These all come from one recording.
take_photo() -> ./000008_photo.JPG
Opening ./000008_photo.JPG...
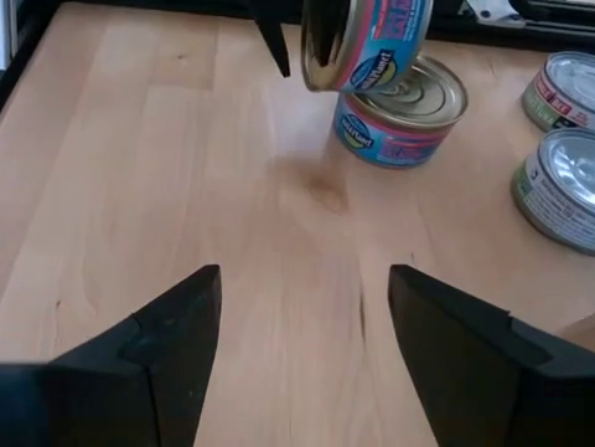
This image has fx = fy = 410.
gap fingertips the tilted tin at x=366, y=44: 14.5 centimeters.
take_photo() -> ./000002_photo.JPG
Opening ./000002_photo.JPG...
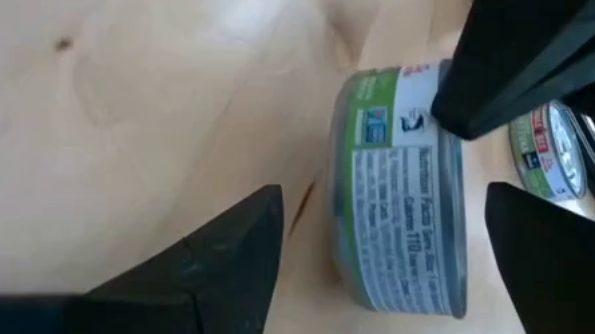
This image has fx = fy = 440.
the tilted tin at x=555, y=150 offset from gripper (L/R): Right 15.6 centimeters.
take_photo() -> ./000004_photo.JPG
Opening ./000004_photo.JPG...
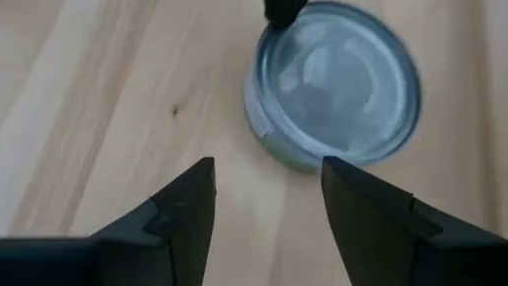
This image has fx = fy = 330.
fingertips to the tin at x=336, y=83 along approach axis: 5.8 centimeters.
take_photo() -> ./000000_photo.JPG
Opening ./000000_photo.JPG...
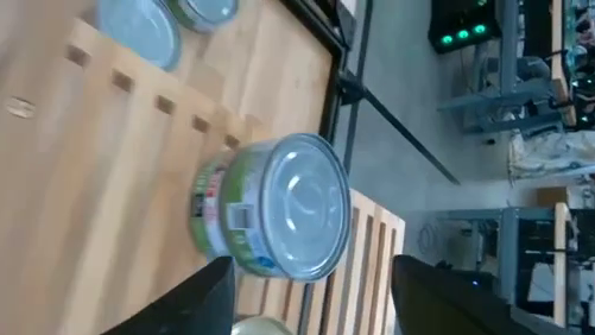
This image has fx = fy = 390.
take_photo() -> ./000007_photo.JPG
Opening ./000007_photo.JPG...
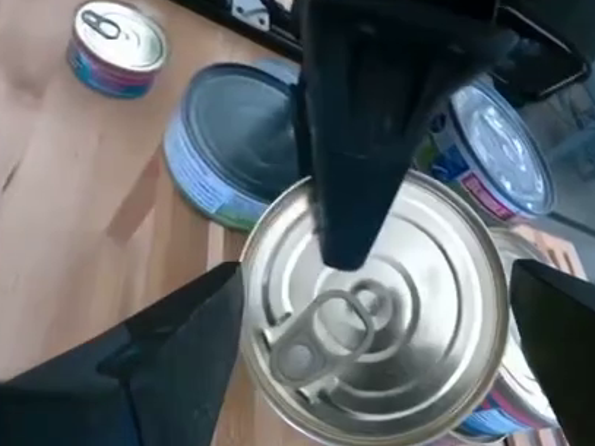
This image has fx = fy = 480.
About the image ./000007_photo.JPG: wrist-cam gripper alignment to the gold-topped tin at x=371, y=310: Right 0.4 centimeters and down 2.3 centimeters.
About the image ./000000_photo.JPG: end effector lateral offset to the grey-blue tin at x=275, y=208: Left 0.9 centimeters.
